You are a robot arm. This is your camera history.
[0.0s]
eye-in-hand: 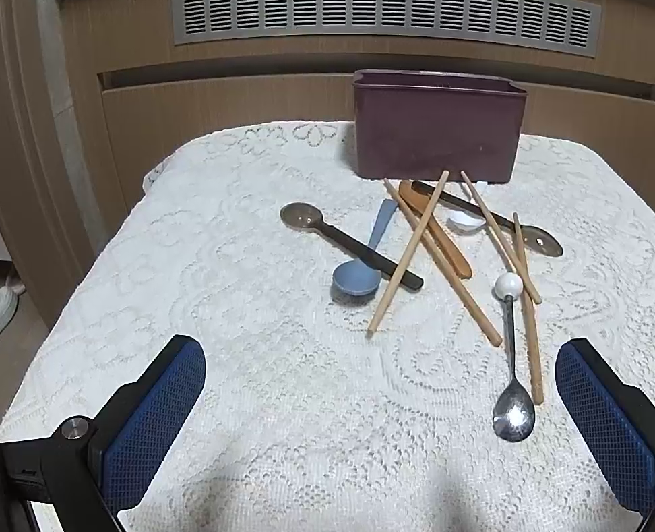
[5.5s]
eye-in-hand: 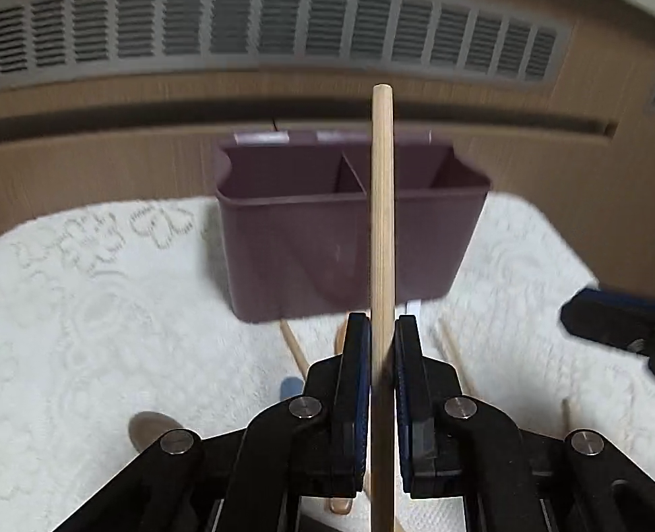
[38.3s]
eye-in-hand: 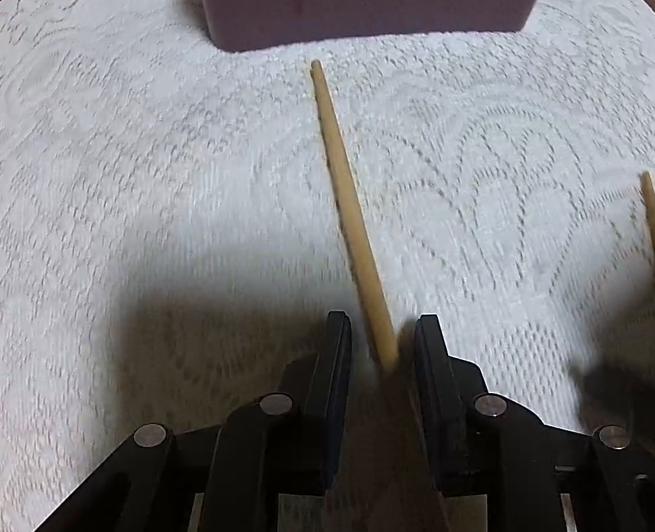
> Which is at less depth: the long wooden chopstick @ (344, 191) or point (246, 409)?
Comparing the long wooden chopstick @ (344, 191) with point (246, 409), the nearer to the camera is point (246, 409).
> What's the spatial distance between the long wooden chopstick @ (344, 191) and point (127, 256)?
The long wooden chopstick @ (344, 191) and point (127, 256) sit about 0.082 m from each other.
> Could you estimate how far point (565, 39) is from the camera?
The camera's distance to point (565, 39) comes out to 0.190 m.
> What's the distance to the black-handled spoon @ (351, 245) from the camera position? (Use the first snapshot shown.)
The black-handled spoon @ (351, 245) has a depth from the camera of 0.343 m.
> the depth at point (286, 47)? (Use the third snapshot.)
Looking through the camera, point (286, 47) is about 0.177 m away.
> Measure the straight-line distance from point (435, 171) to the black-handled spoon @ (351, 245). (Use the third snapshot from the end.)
The Euclidean distance from point (435, 171) to the black-handled spoon @ (351, 245) measures 0.159 m.
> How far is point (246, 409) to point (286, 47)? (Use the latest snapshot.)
Measured point to point, point (246, 409) and point (286, 47) are 0.164 m apart.
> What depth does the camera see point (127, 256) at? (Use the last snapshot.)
Point (127, 256) is at a depth of 0.136 m.
